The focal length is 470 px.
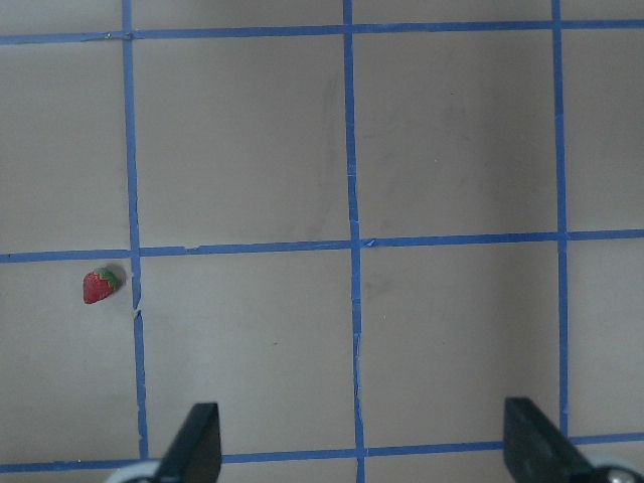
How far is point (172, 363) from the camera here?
51.9 centimetres

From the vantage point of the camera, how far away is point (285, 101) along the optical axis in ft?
1.678

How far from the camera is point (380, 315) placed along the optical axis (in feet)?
1.721

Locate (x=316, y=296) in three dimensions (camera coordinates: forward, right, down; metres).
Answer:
(0.522, -0.008, 0.059)

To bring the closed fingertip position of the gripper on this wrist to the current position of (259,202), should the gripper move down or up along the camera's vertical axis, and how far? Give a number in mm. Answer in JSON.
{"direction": "up", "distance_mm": 102}

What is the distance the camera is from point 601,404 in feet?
1.760

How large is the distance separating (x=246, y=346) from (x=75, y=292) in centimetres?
19.5

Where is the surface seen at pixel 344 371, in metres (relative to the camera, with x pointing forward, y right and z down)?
(0.526, 0.024, 0.145)

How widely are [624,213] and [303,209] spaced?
363 mm

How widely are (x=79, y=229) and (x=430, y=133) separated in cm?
39.9

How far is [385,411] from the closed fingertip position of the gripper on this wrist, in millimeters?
396

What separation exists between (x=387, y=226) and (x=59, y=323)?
14.84 inches

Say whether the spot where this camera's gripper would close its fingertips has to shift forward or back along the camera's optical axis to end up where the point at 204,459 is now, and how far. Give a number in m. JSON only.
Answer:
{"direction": "back", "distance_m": 0.032}

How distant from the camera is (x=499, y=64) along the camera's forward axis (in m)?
0.517

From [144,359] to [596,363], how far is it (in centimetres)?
51.2

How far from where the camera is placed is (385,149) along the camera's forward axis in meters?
0.517

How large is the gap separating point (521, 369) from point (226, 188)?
39.0 cm

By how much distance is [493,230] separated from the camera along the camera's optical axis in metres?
0.525

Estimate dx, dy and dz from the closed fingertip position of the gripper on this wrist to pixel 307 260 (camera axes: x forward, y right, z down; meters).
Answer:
(0.359, -0.030, -0.039)

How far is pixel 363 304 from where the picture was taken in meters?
0.523

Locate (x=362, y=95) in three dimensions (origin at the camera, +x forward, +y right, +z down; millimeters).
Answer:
(514, 43, -163)

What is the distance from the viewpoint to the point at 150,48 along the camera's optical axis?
1.655 feet
